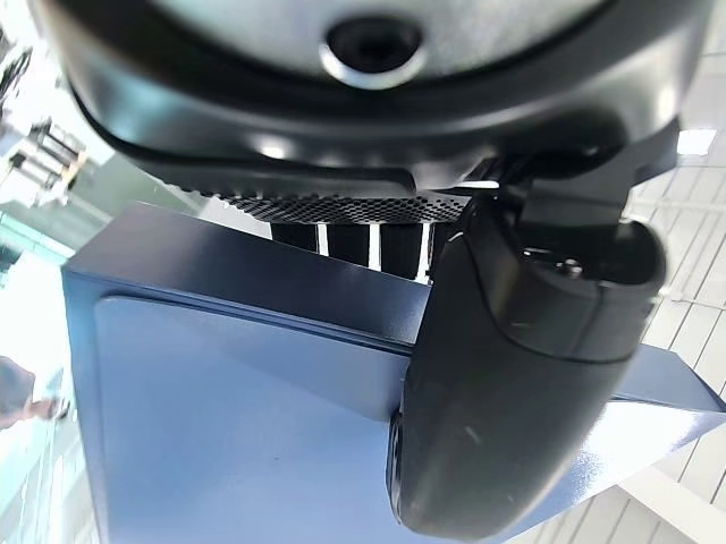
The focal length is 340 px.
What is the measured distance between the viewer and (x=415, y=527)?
0.329 ft

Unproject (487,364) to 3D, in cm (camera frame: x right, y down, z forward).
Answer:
(2.0, 1.5, 6.5)

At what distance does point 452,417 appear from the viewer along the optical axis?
0.246 feet

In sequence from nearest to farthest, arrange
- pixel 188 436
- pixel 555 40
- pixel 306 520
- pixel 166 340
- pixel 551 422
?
1. pixel 555 40
2. pixel 551 422
3. pixel 166 340
4. pixel 188 436
5. pixel 306 520

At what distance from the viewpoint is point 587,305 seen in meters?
0.054

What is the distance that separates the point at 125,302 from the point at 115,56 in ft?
0.200

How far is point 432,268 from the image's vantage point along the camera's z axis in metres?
0.115

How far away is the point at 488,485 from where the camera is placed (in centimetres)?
8.2

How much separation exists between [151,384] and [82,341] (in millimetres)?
22

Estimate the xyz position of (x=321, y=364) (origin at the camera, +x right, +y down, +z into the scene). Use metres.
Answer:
(-0.017, 0.023, 0.098)

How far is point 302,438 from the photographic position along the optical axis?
0.120 metres

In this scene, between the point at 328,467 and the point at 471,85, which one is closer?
the point at 471,85

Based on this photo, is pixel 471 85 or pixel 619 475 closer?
pixel 471 85

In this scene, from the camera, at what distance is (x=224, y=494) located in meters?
0.140

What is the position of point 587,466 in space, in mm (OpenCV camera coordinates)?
(87, 78, 146)

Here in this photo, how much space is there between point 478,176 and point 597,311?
3.0 cm

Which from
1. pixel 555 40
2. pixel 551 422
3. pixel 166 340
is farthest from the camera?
pixel 166 340

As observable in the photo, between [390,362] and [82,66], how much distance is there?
0.084m

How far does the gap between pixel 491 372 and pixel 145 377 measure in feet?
0.325

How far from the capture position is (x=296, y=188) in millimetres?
65

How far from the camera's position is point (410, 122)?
0.174 ft

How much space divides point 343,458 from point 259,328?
0.209ft

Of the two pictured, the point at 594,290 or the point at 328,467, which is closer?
the point at 594,290
